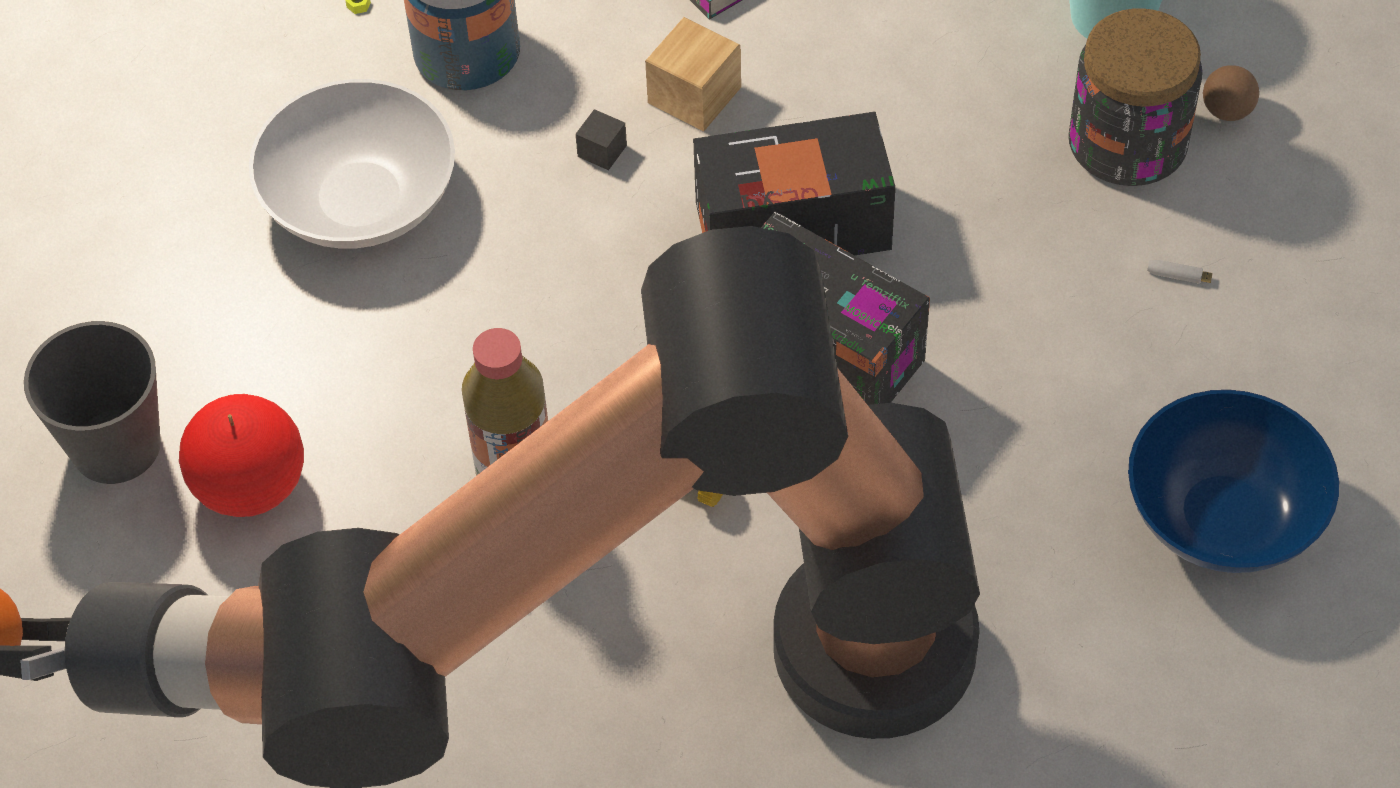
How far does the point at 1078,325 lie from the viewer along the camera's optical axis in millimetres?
1895

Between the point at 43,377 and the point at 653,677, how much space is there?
446 millimetres

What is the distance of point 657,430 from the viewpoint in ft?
4.724

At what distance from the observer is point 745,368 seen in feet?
4.631

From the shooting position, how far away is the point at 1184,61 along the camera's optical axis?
188.8 cm

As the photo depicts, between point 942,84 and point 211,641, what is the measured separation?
0.770 m

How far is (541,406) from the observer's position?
1758mm

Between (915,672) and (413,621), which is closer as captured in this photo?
(413,621)

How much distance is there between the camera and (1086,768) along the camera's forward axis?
67.37 inches

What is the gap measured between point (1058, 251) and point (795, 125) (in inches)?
8.07

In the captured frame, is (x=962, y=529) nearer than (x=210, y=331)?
Yes

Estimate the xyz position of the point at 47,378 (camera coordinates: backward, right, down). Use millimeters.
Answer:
(-1813, -427, -10)

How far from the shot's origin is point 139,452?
1.820 metres

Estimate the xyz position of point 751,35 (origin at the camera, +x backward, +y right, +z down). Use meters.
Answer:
(-2.045, 0.038, -0.265)

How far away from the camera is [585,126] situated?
1.968 m

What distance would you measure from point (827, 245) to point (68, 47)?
0.613 meters
